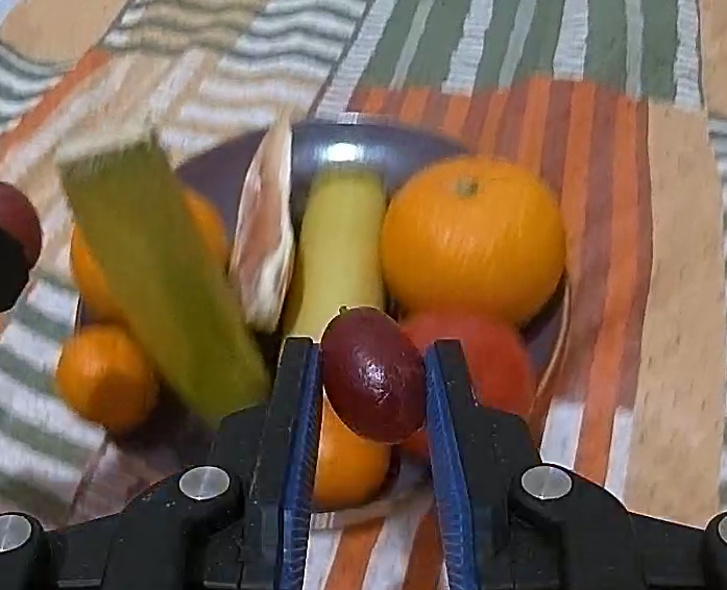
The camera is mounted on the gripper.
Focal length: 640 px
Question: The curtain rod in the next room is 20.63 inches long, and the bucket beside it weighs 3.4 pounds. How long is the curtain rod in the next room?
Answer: 20.63 inches

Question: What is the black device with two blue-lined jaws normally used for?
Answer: Gripping and picking up objects

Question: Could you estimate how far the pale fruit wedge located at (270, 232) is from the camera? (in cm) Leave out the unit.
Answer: 23.0

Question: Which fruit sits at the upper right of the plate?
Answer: An orange

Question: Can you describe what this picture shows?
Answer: A black gripper holds a small dark red oval fruit above a dark plate of oranges and other produce on a striped, patchwork-style cloth.

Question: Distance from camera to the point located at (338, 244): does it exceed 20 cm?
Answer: Yep.

